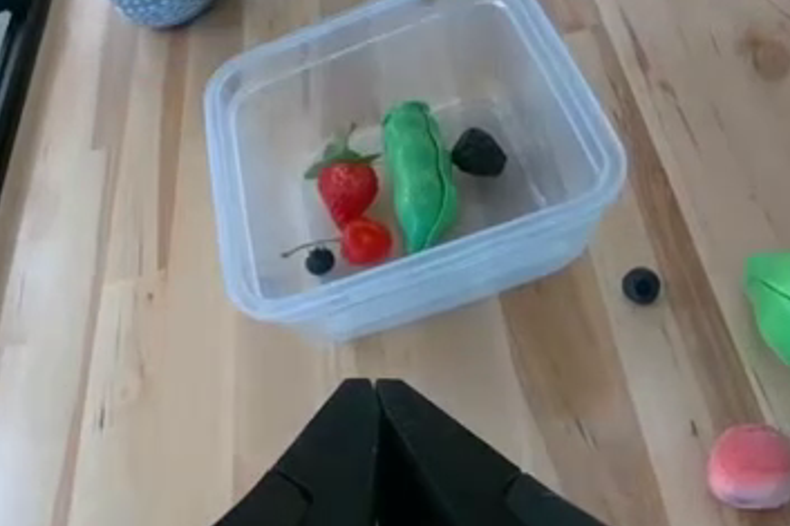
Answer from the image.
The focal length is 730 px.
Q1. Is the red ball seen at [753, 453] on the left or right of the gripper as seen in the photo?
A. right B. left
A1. A. right

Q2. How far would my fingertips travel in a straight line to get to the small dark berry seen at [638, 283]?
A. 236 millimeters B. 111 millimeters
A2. A. 236 millimeters

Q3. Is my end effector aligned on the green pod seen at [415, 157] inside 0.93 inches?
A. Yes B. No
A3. B. No

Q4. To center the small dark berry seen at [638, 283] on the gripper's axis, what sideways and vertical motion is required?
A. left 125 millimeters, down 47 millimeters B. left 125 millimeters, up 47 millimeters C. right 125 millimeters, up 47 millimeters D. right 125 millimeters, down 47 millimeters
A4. D. right 125 millimeters, down 47 millimeters

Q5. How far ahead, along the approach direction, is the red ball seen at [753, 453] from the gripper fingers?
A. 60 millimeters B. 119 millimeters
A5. B. 119 millimeters

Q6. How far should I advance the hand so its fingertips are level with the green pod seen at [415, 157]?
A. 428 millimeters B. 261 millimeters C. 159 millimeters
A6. B. 261 millimeters

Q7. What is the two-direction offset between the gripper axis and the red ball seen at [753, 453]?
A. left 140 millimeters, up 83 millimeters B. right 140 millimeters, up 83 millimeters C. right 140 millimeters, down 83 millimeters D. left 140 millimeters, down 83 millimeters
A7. C. right 140 millimeters, down 83 millimeters

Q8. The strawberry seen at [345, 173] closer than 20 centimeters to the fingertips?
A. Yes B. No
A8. B. No

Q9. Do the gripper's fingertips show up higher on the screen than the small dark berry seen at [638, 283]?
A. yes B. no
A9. B. no

